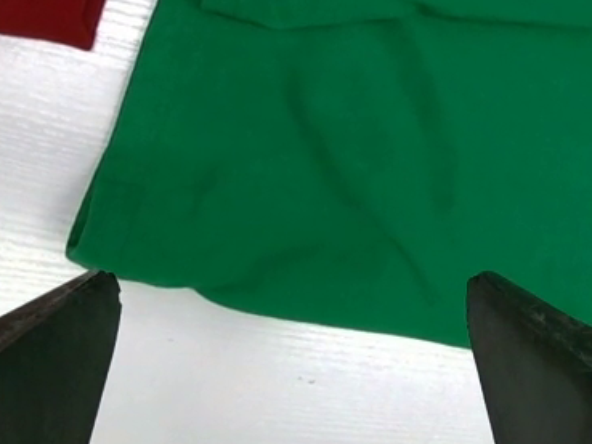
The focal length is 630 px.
I need the actual distance from the surface at (31, 117) to the surface at (522, 236), not the on-screen one. Use a full sentence.

From the surface at (31, 117) to the surface at (522, 236) it is 9.9 inches.

Looking at this photo, would you say the surface at (31, 117) is nearer to the camera than the surface at (522, 236)?

yep

Camera-to-surface at (348, 55) range? Use a full sentence.

Measured from the camera, the surface at (348, 55) is 11.7 inches away.

Let me check the distance from the surface at (573, 8) to the surface at (419, 29). Use a full sentence.

From the surface at (573, 8) to the surface at (419, 29) it is 3.1 inches.

Tell which is farther away: the surface at (573, 8) or the surface at (58, 8). Use a full sentence.

Ranking the surface at (573, 8) and the surface at (58, 8) by depth, the farther comes out as the surface at (573, 8).

What's the camera's distance to the surface at (419, 29)? Use a full sentence.

The distance from the camera to the surface at (419, 29) is 11.8 inches.

Camera-to-surface at (571, 95) range? Use a full sentence.

The surface at (571, 95) lies at roughly 12.7 inches from the camera.

